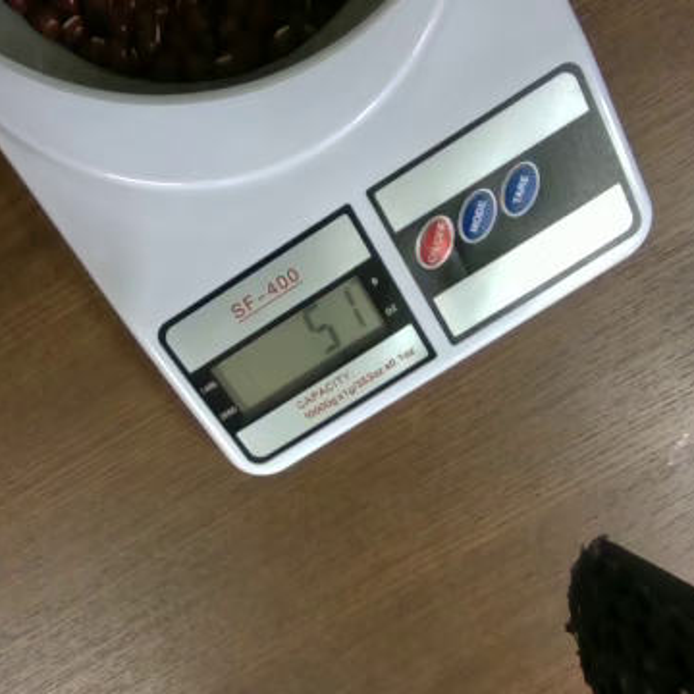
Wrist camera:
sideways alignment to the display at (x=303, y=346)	right 0.005 meters
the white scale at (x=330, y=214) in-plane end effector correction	right 0.012 meters, up 0.027 meters
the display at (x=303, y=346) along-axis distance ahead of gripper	0.102 meters
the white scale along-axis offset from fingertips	0.109 meters
